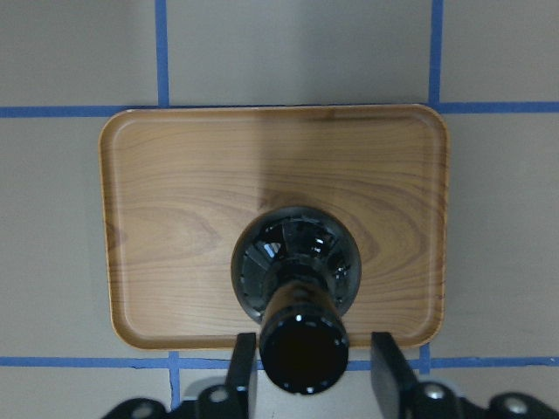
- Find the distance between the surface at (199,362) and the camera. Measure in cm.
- 39.5 cm
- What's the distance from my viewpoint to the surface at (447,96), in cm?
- 36.3 cm
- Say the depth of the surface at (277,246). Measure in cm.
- 20.4 cm
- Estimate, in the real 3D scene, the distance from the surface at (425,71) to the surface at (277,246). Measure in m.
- 0.248 m
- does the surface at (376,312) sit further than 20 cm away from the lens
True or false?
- True
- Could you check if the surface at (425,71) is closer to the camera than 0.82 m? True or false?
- True
